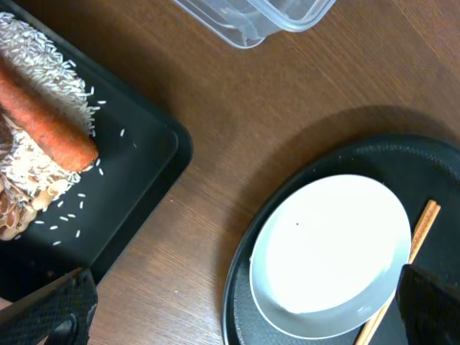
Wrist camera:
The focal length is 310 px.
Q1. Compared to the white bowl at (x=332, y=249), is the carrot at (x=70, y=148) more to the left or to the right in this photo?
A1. left

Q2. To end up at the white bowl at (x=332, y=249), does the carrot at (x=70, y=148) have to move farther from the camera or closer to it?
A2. farther

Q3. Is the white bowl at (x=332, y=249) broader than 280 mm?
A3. no

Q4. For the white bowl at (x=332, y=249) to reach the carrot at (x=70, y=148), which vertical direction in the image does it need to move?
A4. up

